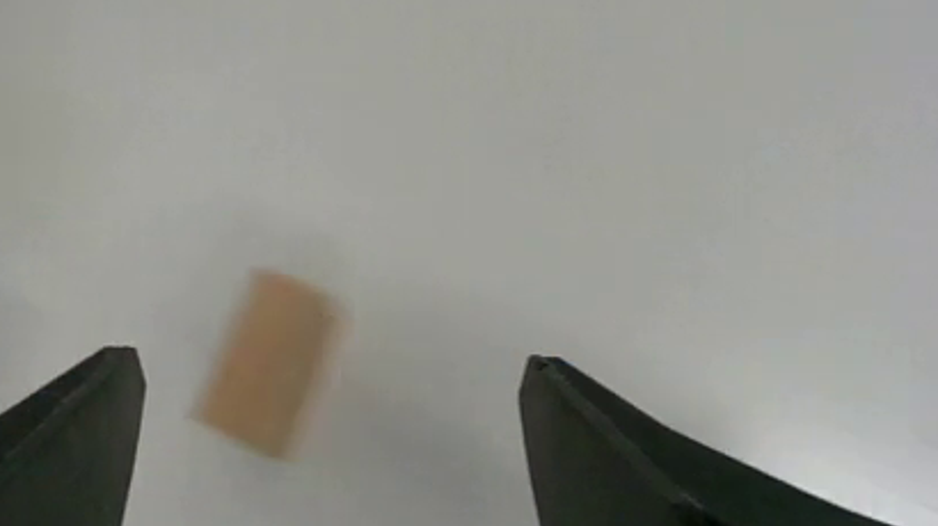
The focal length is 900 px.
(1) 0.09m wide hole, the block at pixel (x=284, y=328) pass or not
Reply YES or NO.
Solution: YES
